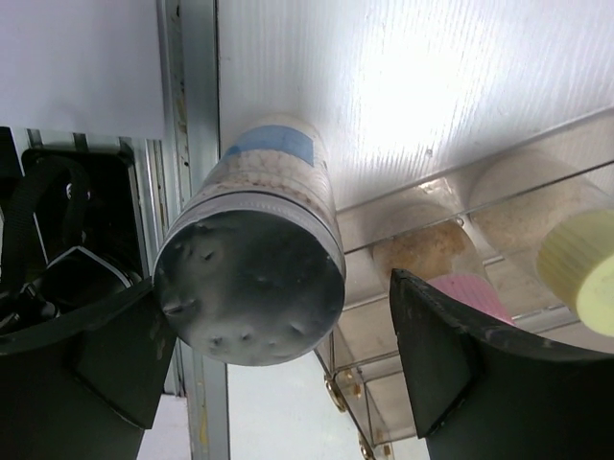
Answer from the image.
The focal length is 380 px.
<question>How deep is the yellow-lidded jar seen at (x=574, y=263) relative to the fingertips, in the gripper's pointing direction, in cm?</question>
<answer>0.8</answer>
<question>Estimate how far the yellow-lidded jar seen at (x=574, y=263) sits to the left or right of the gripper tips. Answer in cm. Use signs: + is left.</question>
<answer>-12.0</answer>
